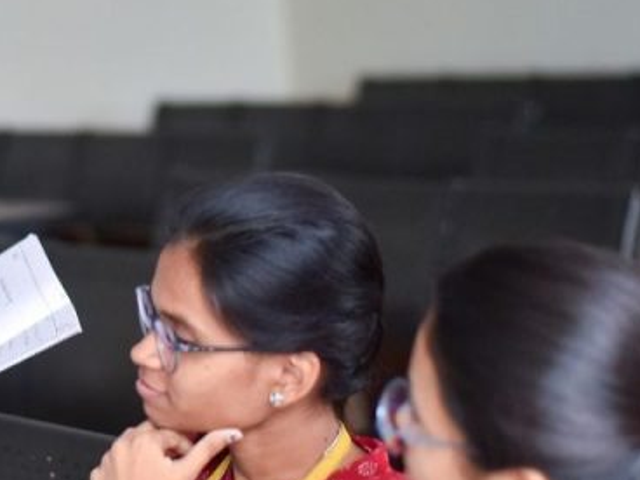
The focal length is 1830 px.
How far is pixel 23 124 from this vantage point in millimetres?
8045

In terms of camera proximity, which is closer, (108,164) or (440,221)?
(440,221)

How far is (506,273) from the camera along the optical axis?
3.90ft

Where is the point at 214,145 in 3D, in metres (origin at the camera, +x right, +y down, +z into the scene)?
(-0.30, -0.27, 5.31)

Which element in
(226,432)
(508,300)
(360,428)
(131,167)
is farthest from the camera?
(131,167)

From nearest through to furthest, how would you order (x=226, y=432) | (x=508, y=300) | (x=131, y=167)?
1. (x=508, y=300)
2. (x=226, y=432)
3. (x=131, y=167)

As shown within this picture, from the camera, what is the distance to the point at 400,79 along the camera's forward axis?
8178 millimetres

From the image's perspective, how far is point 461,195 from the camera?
3.77 meters

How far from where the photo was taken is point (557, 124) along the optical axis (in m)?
7.23

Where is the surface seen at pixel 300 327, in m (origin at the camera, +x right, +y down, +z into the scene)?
(-0.02, 0.07, 1.56)

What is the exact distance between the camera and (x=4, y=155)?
21.4 feet

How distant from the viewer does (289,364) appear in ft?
5.12

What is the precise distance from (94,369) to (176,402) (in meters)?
1.40

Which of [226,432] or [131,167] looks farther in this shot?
[131,167]

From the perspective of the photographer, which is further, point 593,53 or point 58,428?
point 593,53

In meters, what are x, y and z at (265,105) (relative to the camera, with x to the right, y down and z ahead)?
(-0.22, -0.53, 7.28)

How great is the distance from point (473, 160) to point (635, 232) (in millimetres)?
2475

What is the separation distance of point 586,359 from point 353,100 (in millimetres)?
7128

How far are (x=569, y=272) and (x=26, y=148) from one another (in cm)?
540

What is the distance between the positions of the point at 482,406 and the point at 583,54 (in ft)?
21.8

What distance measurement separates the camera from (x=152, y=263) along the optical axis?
2922 millimetres

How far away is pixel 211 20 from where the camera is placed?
8707 mm

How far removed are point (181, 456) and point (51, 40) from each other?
6.74 meters
